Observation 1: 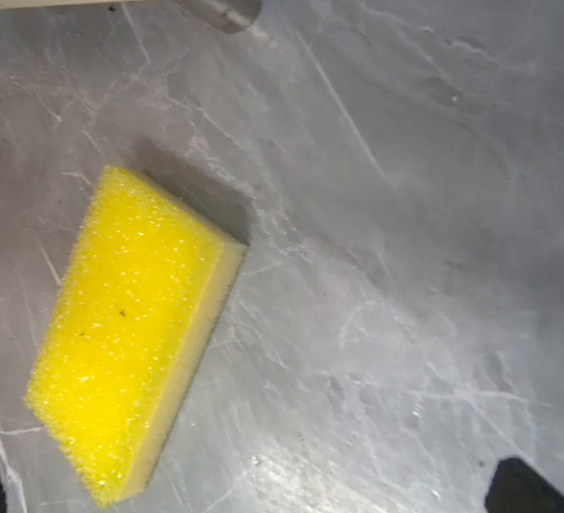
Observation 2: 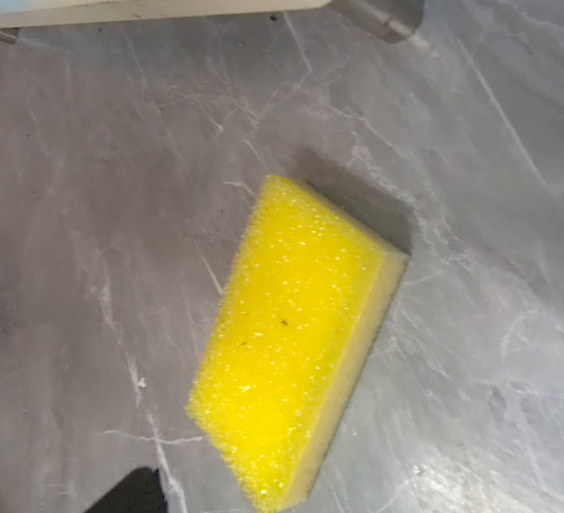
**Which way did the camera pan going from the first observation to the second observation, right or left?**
left

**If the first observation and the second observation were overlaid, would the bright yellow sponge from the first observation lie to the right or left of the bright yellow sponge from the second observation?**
left

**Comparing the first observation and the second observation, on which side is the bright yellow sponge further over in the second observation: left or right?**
right

